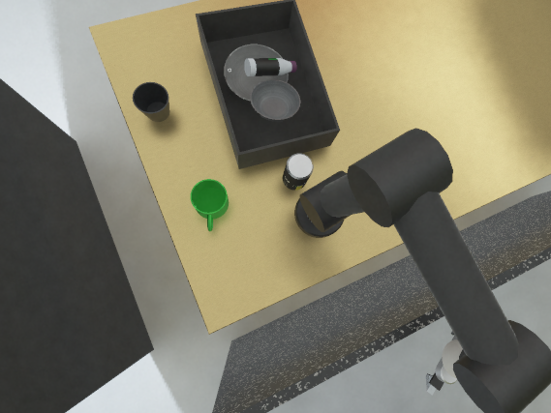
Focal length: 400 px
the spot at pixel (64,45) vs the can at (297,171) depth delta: 32.8 inches.
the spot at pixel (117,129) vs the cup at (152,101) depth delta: 25.8 inches.
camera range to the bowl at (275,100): 41.4 inches.
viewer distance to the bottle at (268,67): 40.0 inches.
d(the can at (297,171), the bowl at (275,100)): 9.1 inches.
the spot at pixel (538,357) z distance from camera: 20.2 inches.
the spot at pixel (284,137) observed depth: 42.8 inches.
